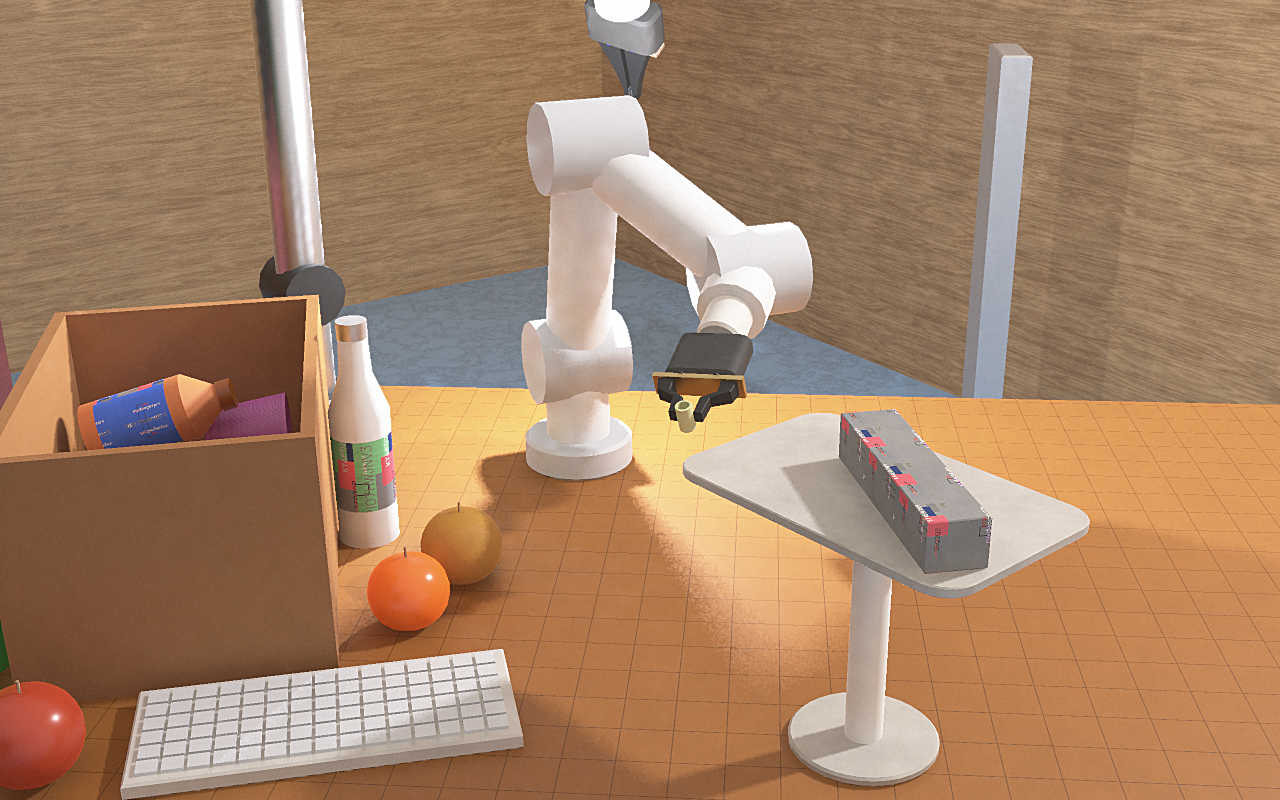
Euclidean distance the bottle at (x=155, y=413) to the surface at (x=1273, y=472) (m): 1.2
closer to camera (the surface at (x=1273, y=472) vs the bottle at (x=155, y=413)): bottle at (x=155, y=413)
foreground pick, the box at (x=915, y=492) vs the cap at (x=685, y=416): box
direct distance the box at (x=915, y=492)–the cap at (x=685, y=416) (m): 0.4
the surface at (x=475, y=614) depth from viewpoint (m): 1.3
depth reading for the surface at (x=237, y=297) (m): 4.7
further back: the surface at (x=259, y=709) or the surface at (x=381, y=133): surface at (x=381, y=133)
estimated 3D distance, the surface at (x=237, y=297) to the surface at (x=475, y=614) (m): 3.6
